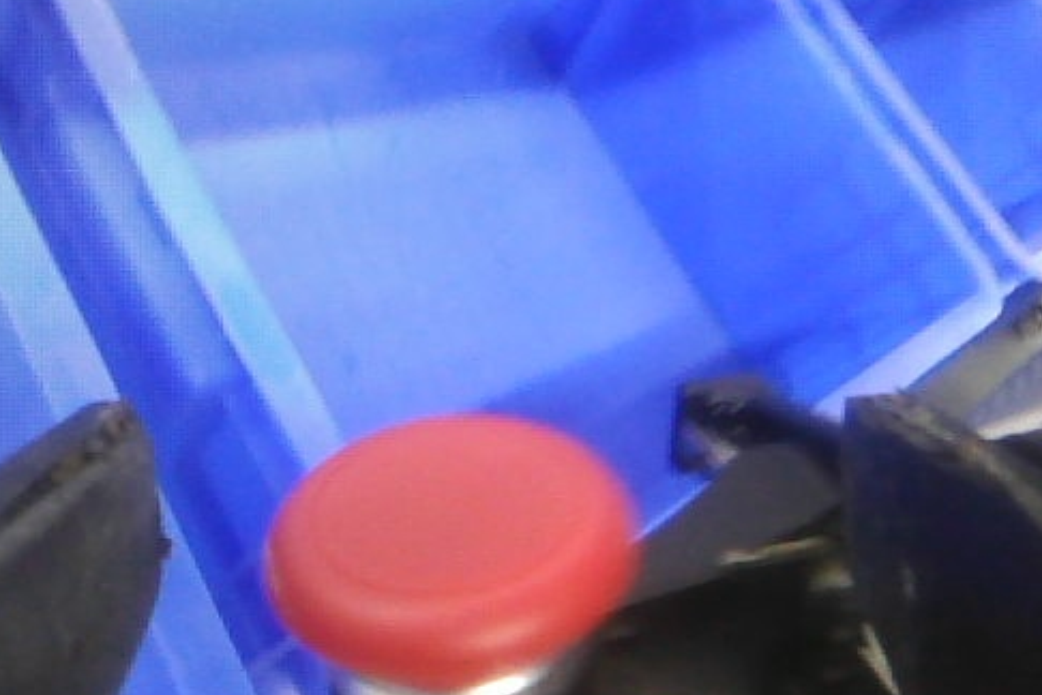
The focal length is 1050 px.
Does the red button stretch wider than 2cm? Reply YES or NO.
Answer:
YES
